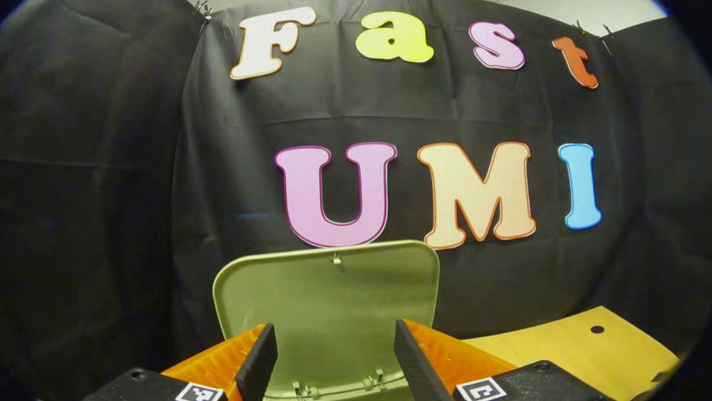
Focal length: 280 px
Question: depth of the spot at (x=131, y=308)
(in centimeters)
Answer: 40.9 centimeters

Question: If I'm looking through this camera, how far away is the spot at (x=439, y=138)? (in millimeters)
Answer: 633 millimeters

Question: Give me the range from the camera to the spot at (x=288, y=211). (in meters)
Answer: 0.658 meters

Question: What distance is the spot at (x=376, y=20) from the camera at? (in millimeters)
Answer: 632 millimeters

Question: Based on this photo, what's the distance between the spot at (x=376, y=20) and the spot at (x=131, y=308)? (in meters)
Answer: 1.096 meters

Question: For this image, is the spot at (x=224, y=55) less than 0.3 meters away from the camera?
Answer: no

